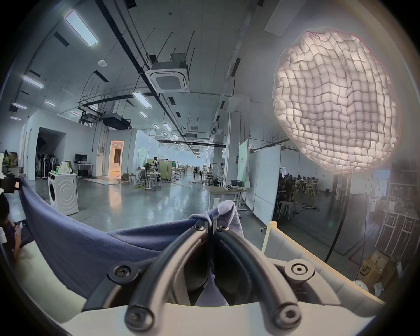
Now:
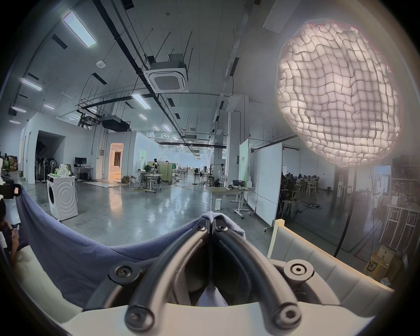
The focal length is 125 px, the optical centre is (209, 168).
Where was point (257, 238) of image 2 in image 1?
[253, 239]
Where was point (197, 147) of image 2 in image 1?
[197, 146]
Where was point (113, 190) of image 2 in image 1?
[112, 188]
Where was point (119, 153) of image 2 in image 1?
[119, 151]
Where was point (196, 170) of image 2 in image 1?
[196, 168]
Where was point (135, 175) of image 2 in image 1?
[135, 173]
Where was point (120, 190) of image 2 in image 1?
[119, 187]
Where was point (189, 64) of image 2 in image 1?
[191, 65]
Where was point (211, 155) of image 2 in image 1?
[211, 154]
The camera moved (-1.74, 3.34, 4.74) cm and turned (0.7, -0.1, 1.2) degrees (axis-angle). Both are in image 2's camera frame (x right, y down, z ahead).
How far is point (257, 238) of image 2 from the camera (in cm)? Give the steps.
In image 1: (253, 239)
Lens distortion: too large to triangulate
Estimated depth ~ 189.9 cm
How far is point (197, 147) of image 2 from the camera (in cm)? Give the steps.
In image 1: (197, 146)
Lens distortion: small
With the camera's turn undone = (197, 146) rotated by (-0.7, 0.1, -1.2) degrees = (197, 148)
Shift in y = 148 - 147 = 1 px, too small to triangulate
Estimated depth ~ 714.8 cm
